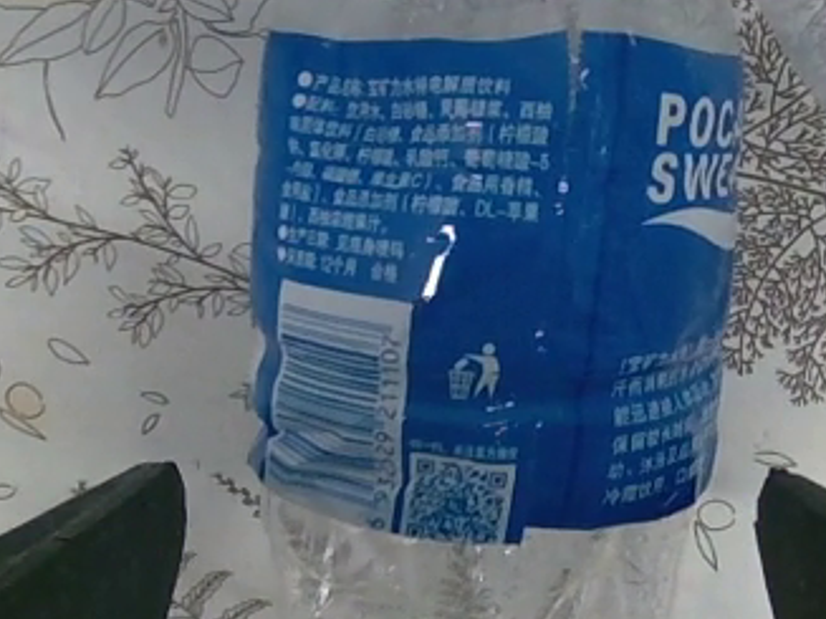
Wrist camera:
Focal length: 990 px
Operator: Within 36 mm, is the end effector aimed at the Pocari Sweat bottle at <503, 112>?
Robot: no
